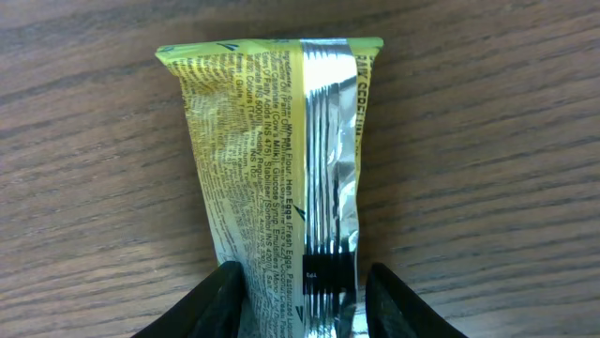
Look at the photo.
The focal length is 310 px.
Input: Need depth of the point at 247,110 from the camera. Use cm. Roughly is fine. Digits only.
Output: 8
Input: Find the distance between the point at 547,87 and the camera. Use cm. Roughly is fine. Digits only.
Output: 9
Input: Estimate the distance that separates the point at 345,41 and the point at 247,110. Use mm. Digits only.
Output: 30
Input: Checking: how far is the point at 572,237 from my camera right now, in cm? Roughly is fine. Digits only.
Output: 9
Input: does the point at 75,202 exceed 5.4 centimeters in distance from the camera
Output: Yes.
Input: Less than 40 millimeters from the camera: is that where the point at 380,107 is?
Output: No.
